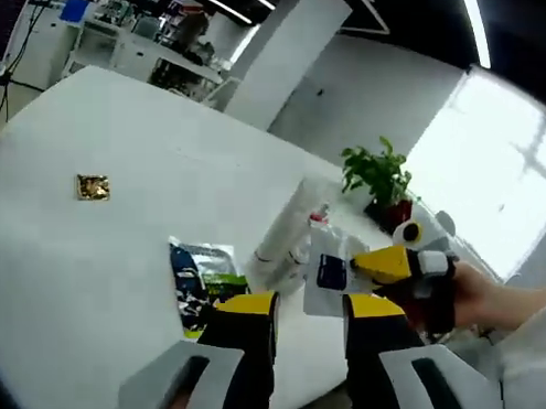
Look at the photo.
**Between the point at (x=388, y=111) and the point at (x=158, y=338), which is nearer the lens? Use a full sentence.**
In this photo, of the point at (x=158, y=338) and the point at (x=388, y=111), the one closer to the camera is the point at (x=158, y=338).

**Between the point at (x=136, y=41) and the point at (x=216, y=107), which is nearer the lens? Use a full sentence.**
In this photo, of the point at (x=216, y=107) and the point at (x=136, y=41), the one closer to the camera is the point at (x=136, y=41).

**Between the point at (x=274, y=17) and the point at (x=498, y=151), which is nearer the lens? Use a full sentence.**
In this photo, of the point at (x=498, y=151) and the point at (x=274, y=17), the one closer to the camera is the point at (x=498, y=151).

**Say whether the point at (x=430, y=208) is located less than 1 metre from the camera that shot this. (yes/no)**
no

